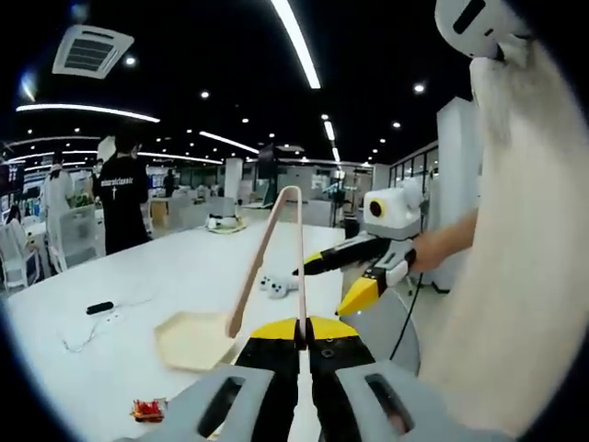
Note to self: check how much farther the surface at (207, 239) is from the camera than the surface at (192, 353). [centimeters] 86.4
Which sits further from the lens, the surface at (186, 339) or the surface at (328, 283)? surface at (328, 283)
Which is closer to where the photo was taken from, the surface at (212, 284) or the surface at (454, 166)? surface at (212, 284)
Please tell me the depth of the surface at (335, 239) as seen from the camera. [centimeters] 140.3
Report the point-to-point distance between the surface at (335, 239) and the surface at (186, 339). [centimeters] 118.9
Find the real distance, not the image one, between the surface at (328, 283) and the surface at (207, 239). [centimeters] 85.4
